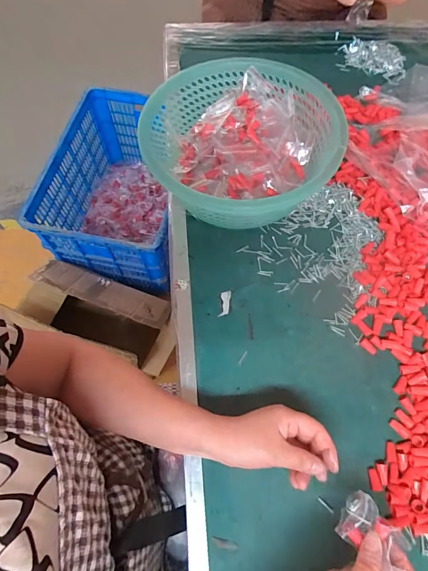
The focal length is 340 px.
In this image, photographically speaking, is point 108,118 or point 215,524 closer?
point 215,524

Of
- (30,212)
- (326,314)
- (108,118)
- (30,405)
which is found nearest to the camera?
(30,405)

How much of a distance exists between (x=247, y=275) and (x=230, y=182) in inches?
5.40

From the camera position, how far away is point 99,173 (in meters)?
1.506

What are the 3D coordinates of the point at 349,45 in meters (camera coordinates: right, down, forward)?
(0.281, -0.496, 0.713)

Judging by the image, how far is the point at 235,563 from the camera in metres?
0.359

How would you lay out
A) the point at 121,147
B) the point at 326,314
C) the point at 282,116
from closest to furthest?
the point at 326,314 < the point at 282,116 < the point at 121,147

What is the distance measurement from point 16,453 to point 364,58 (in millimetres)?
864

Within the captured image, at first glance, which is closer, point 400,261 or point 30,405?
point 30,405

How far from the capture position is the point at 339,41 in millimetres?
723

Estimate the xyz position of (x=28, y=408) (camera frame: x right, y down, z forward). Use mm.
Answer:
(-139, 92, 257)

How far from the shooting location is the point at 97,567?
272 millimetres

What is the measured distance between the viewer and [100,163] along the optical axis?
4.918 feet

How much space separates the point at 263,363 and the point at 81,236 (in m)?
0.766

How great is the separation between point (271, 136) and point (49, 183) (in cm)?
88.7

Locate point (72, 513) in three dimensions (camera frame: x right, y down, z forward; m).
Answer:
(-0.106, 0.170, 0.257)

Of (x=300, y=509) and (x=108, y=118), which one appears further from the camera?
(x=108, y=118)

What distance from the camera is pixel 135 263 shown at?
3.672 ft

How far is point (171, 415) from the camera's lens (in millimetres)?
366

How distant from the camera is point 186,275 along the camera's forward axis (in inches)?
19.15

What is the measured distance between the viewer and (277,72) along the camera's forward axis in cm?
52.2

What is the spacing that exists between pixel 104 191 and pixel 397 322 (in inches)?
51.23

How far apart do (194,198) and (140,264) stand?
2.408 feet
